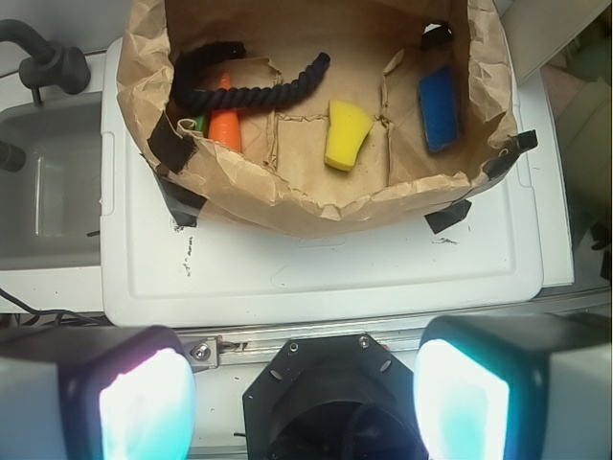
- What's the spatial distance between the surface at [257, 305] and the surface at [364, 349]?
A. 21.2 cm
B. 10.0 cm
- B
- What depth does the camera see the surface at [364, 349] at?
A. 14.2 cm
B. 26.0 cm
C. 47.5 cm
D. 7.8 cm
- B
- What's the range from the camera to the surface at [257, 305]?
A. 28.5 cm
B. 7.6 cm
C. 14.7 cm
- A
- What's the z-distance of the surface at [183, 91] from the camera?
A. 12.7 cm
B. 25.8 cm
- B
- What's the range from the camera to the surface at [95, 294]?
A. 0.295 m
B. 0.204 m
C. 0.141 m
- A
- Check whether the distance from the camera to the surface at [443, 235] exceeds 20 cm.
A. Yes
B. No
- A
